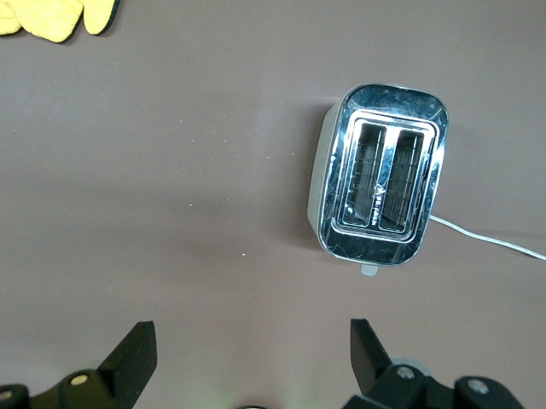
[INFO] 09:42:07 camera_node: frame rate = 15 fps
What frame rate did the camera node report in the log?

The camera node reported a frame rate of 15 fps.

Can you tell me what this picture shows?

A two-slot toaster with a white cord sits on a plain grey-brown surface, with black gripper parts at the bottom edge and something yellow in the top left corner.

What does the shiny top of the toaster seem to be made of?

Polished metal

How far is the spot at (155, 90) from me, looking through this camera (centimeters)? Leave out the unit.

60.8

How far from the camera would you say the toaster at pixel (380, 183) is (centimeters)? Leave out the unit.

45.2

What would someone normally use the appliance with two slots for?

Toasting bread

